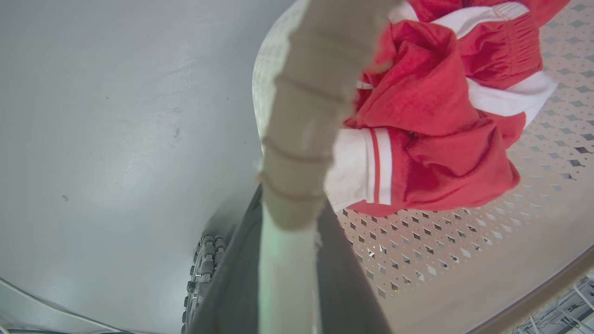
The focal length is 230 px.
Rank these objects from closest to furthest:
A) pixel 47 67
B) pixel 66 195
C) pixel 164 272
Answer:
pixel 47 67, pixel 66 195, pixel 164 272

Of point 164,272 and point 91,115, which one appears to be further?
point 164,272

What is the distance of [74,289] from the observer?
44.5 centimetres

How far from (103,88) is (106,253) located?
0.32 metres

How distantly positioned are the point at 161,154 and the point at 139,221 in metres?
0.15

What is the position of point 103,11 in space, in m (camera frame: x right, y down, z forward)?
(-0.268, -0.207, 0.300)

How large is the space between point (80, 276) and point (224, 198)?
1.101ft

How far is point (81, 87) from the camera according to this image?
324mm

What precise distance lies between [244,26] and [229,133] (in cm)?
17.2

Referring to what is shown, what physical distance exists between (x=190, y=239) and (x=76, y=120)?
0.29m

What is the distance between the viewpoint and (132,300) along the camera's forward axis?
496 mm

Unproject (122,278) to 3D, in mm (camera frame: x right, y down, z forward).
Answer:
(-368, 252, 465)

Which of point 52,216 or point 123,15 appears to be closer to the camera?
point 123,15

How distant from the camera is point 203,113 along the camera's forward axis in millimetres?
378

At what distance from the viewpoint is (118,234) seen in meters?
0.42

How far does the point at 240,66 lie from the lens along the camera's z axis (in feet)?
1.19

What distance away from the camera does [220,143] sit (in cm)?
40.4

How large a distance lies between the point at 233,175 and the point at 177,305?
14.93 inches

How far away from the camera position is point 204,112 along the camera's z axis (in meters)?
0.38

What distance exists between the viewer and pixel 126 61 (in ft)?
1.06

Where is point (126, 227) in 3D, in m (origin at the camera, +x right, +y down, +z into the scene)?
(-0.320, 0.127, 0.421)

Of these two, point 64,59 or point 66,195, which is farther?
point 66,195

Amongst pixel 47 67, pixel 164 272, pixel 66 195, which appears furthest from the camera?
pixel 164 272
